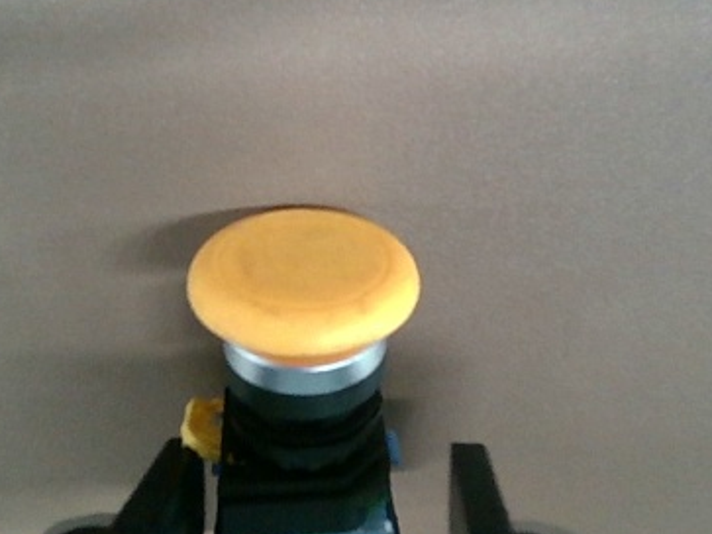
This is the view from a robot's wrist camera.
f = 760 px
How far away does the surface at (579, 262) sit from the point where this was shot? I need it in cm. 15
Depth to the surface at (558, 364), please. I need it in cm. 17
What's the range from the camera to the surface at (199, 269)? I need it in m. 0.13
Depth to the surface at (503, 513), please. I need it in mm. 133
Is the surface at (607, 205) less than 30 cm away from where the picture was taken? Yes.
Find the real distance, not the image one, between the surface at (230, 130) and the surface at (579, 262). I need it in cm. 7
